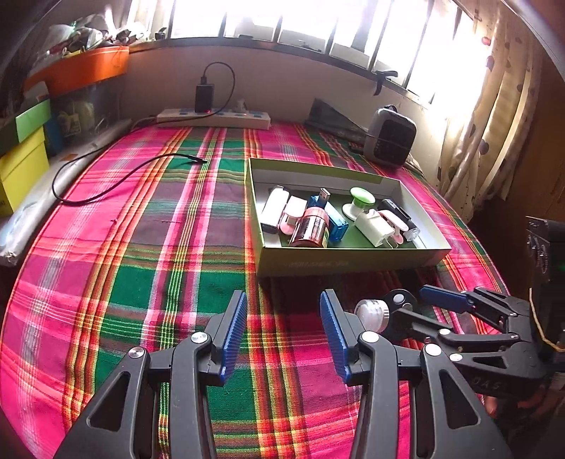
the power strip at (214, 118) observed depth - 40.0 centimetres.
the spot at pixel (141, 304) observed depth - 13.5 centimetres.
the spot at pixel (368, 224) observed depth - 23.4 centimetres.
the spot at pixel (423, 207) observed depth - 36.1 centimetres.
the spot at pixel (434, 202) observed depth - 40.0 centimetres.
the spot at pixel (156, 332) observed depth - 12.4 centimetres.
